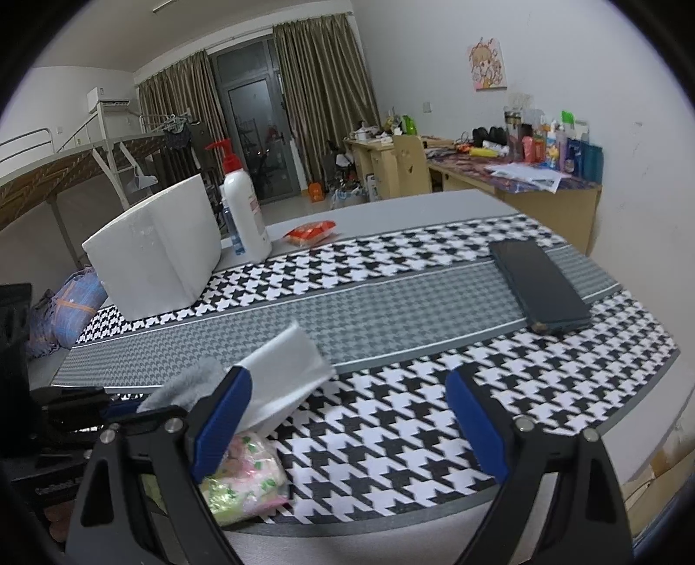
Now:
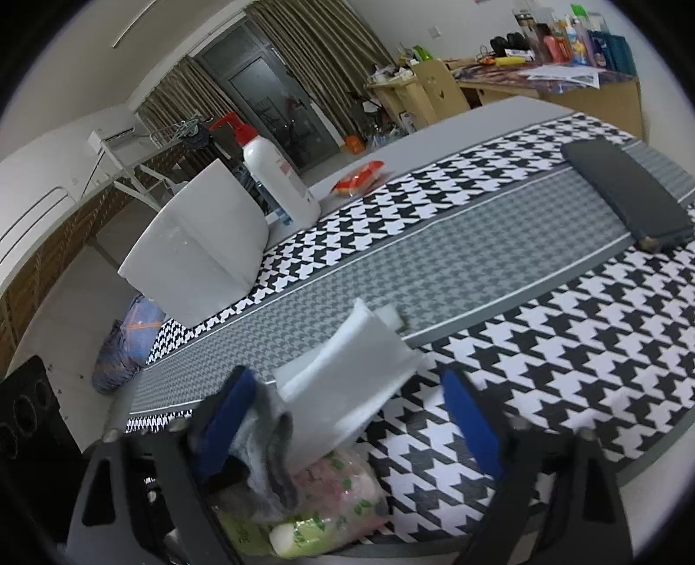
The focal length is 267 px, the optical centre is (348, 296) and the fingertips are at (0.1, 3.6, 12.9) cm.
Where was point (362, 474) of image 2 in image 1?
[271, 460]
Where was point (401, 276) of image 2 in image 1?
[325, 322]
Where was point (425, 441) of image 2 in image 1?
[323, 445]
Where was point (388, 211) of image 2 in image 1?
[327, 267]
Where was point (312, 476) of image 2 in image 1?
[230, 455]
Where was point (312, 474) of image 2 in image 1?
[231, 453]
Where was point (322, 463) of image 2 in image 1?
[239, 446]
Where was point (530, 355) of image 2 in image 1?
[414, 395]
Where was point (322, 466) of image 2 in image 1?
[240, 448]
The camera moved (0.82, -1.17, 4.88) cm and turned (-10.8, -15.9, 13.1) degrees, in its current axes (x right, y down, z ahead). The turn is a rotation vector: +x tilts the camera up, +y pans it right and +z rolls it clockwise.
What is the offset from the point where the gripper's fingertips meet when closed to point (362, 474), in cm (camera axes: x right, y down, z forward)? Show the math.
Same point in image 1: (271, 460)
Lens distortion: large, but it has little effect on this depth
Without the rotation = (271, 460) rotated by (10.8, 15.9, -13.1) degrees = (379, 398)
Parallax in y = 398 − 474 = -76 px
Pixels from centre = 398 − 296 = 102 px
Depth = (focal length × move down − pixels from centre × move ahead) ÷ parallax = (267 × (-1.17) − 102 × 4.88) ÷ (-76) = (-312.39 − 497.76) ÷ (-76) = -810.15 ÷ (-76) = 10.7 cm
Right of the camera ≈ 0.7 cm
Down from the camera ≈ 8.5 cm
Offset = (right, down, depth) − fingertips = (0.7, 8.5, 10.7) − (0.1, 3.6, 12.9) = (0.6, 4.9, -2.2) cm
Would closing now pinch that exact spot? no
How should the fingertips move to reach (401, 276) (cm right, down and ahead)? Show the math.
Same point in image 1: (325, 322)
Lens distortion: small
Without the rotation = (325, 322) rotated by (10.8, 15.9, -13.1) degrees = (400, 268)
Parallax in y = 268 − 276 = -8 px, too small to triangulate
Depth ≈ 21.0 cm
Right of the camera = (x − centre x) × depth ÷ focal length = (401 − 348) × 21.0 ÷ 267 = 4.2 cm
Down from the camera = (y − centre y) × depth ÷ focal length = (276 − 296) × 21.0 ÷ 267 = -1.6 cm
Offset = (right, down, depth) − fingertips = (4.2, -1.6, 21.0) − (0.1, 3.6, 12.9) = (4.1, -5.2, 8.1) cm
Would closing now pinch that exact spot? no
